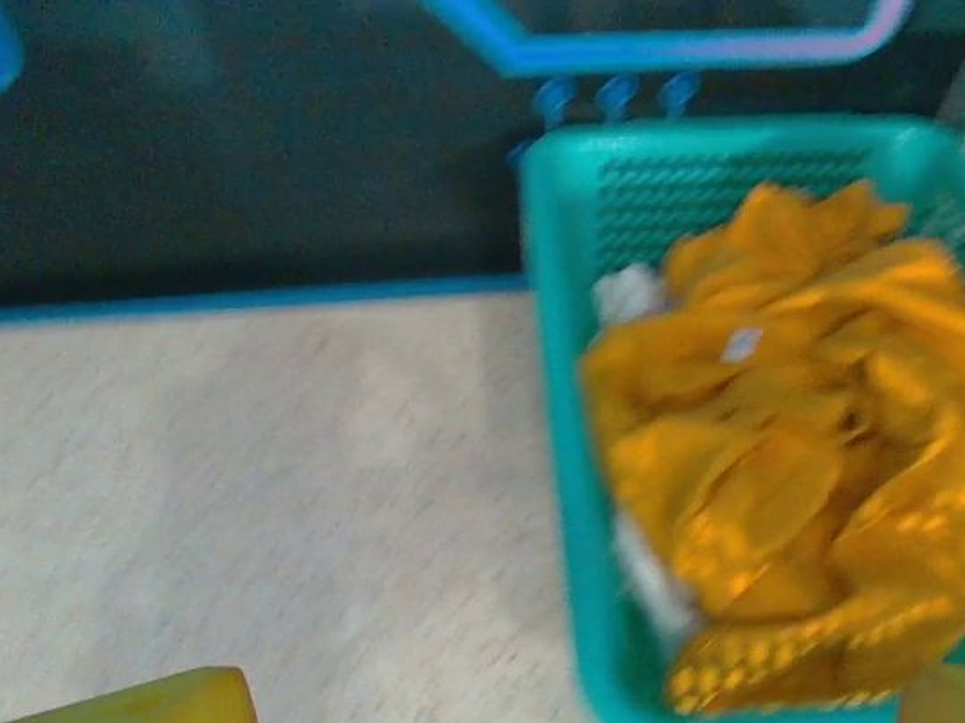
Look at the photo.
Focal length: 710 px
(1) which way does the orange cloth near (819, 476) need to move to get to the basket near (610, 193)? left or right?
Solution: Left.
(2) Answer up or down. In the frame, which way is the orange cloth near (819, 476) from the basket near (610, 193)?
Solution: Down.
